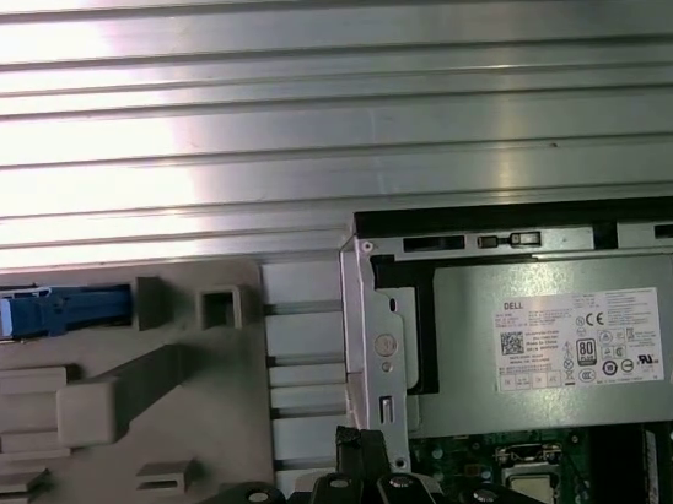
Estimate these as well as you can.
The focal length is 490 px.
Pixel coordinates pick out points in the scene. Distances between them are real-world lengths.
[request] Tell me the distance between the spot at pixel <213, 75> and the spot at pixel <357, 464>.
[reply] 13.1 in
[request] The spot at pixel <213, 75>: how much farther than the spot at pixel <114, 373>?
[reply] 5.1 in
[request] Tell me how far into the scene the spot at pixel <160, 247> sits, measured from the camera.
[reply] 14.7 in
[request] What's the distance to the spot at pixel <622, 308> from the camera position?
[reply] 8.7 in
[request] Estimate depth: the spot at pixel <206, 337>.
[reply] 14.4 in
